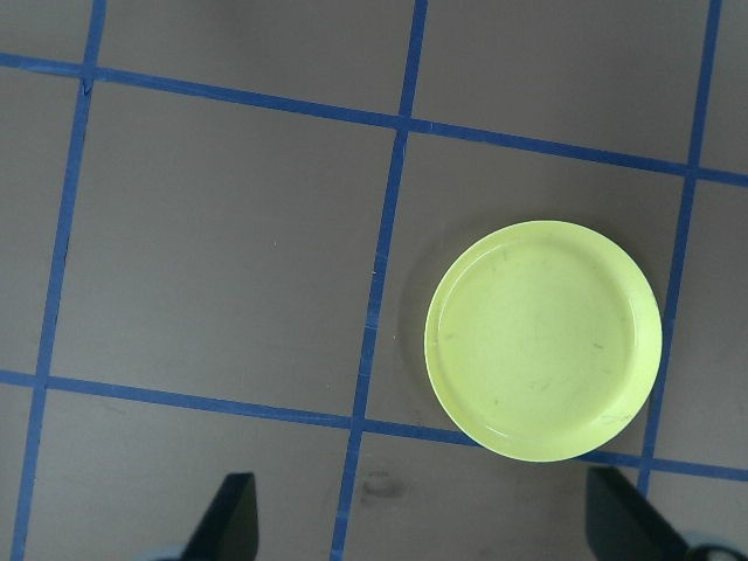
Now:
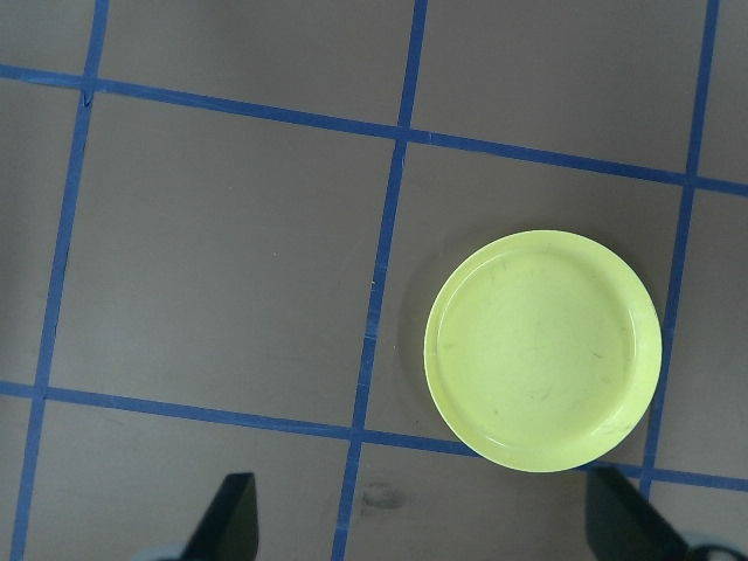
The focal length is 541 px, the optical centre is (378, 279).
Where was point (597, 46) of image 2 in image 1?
[600, 35]
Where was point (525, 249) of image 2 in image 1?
[526, 239]
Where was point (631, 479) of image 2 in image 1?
[630, 473]
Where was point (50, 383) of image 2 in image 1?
[51, 373]
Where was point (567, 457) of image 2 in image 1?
[567, 447]
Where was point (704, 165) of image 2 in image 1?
[705, 156]
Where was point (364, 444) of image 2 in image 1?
[364, 434]
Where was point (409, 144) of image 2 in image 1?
[410, 134]
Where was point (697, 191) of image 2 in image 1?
[698, 181]
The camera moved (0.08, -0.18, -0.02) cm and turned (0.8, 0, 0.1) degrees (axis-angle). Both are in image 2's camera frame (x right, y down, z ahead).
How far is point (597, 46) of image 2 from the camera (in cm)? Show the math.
In image 1: (600, 35)
Lens distortion: small
Corrected for the turn = (600, 35) rotated by (-0.8, 0, -0.1) degrees = (598, 44)
Shift in y = 44 - 46 = -2 px, too small to triangulate
Depth by eye ~ 42.6 cm
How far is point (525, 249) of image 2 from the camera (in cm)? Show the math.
In image 1: (526, 239)
Lens distortion: small
Corrected for the turn = (526, 239) rotated by (-0.8, 0, -0.1) degrees = (526, 246)
Shift in y = 246 - 249 = -3 px, too small to triangulate
Depth by eye ~ 41.8 cm
